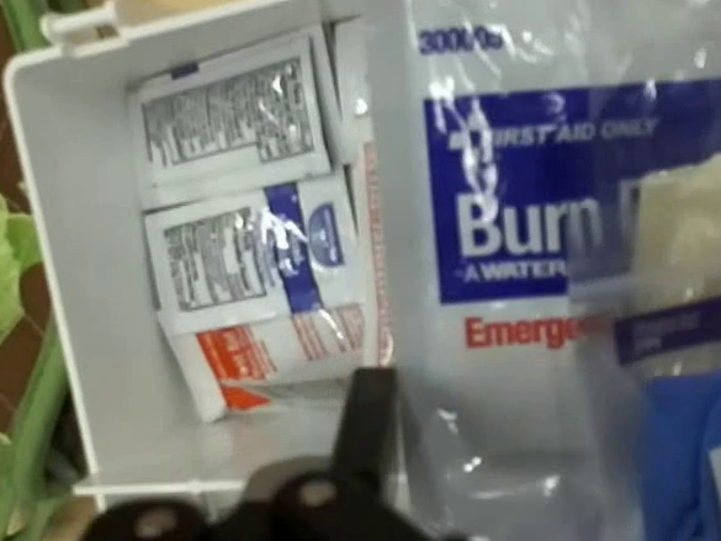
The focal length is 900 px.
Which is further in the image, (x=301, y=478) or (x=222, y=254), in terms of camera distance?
(x=222, y=254)

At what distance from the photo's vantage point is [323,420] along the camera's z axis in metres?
0.237

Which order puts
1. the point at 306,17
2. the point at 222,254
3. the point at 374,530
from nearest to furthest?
the point at 374,530 → the point at 306,17 → the point at 222,254

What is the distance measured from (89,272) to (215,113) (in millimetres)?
55

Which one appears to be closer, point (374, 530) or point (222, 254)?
point (374, 530)

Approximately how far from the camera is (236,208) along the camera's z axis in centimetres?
24.2

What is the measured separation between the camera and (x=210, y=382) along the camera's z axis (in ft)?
0.834

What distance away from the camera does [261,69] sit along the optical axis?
0.236m

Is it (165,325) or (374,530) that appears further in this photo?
(165,325)

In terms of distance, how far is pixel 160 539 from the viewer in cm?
10.6

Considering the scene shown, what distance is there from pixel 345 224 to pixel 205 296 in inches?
1.85

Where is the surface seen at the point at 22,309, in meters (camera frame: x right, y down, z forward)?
(-0.099, 0.012, 0.284)

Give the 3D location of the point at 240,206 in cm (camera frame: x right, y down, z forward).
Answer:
(-3.0, -1.6, 24.2)

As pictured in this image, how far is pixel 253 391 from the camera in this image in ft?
0.812

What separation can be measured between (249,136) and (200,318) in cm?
5.1

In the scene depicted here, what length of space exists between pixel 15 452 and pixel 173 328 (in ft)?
0.244

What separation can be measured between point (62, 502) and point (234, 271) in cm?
10.6

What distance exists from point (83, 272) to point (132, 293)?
0.014 meters

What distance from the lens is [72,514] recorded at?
29.6 centimetres

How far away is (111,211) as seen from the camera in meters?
0.255

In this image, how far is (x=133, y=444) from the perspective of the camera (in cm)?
26.2

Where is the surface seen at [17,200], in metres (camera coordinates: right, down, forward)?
(-0.099, -0.020, 0.279)

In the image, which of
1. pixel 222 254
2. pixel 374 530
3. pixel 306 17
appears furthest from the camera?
pixel 222 254
